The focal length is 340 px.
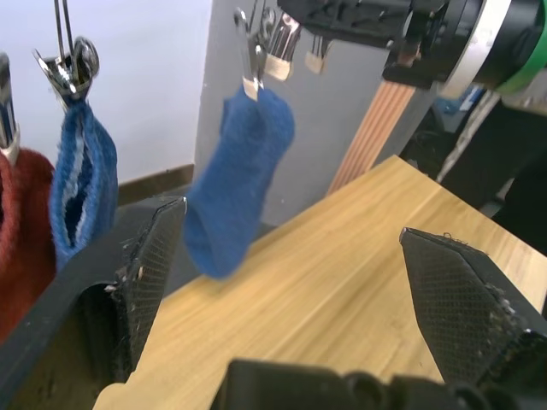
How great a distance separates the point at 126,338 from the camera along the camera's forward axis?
6.5 cm

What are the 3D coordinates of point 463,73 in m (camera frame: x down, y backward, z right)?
(-0.063, -0.158, 0.093)

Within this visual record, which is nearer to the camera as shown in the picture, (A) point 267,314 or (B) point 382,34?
(B) point 382,34

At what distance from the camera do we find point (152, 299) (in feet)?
0.25

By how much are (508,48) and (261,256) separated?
27.3 cm

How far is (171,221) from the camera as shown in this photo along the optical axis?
3.50 inches

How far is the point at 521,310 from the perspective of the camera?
64 millimetres

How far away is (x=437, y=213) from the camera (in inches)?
18.57

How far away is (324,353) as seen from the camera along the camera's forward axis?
0.30 meters

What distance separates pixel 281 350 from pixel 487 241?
1.096 ft

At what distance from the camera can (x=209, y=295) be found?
31.1cm

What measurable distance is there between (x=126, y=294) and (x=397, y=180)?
506 mm

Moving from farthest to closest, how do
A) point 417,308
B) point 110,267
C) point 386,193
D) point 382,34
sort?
point 386,193, point 382,34, point 417,308, point 110,267

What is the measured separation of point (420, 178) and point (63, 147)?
50.5 cm

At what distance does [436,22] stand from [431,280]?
12.0cm

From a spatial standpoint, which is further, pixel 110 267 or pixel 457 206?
pixel 457 206

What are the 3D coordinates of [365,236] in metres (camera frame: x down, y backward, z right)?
(0.041, -0.413, 0.117)

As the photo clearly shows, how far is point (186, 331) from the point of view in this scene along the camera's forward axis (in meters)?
0.28

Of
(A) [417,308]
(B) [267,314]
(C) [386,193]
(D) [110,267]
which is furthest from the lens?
(C) [386,193]

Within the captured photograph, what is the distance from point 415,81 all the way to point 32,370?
17.9cm

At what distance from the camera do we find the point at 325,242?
39.2 cm

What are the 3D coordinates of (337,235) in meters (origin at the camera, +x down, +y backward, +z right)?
(0.039, -0.404, 0.080)

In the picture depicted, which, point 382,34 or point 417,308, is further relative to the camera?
point 382,34
